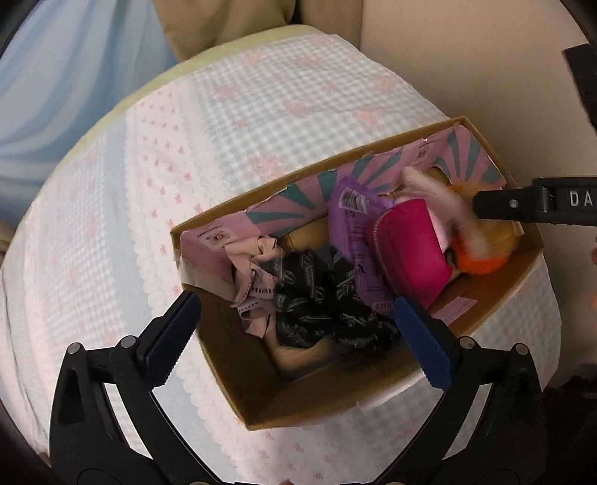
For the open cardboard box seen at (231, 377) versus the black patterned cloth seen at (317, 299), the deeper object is the black patterned cloth.
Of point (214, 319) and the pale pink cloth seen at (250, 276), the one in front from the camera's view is point (214, 319).
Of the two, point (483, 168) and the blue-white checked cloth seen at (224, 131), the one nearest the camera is point (483, 168).
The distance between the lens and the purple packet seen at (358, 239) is 0.18 metres.
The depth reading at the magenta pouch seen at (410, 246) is 0.17 metres.
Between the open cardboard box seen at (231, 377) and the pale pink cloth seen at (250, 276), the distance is 0.08 metres.
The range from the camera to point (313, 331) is 0.17 metres.
